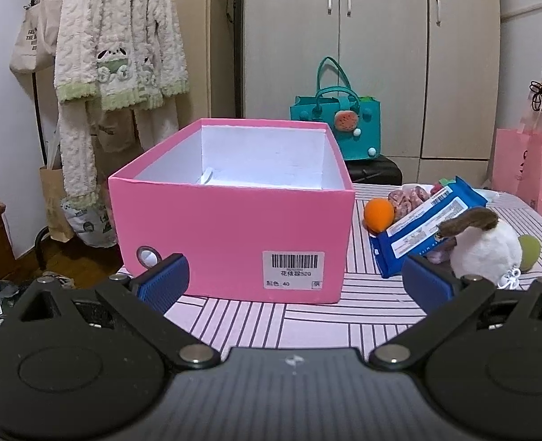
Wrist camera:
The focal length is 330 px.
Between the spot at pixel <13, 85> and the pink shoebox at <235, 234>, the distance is 147 cm.
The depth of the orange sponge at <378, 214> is 40 cm.
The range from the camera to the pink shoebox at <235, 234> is 27 cm.
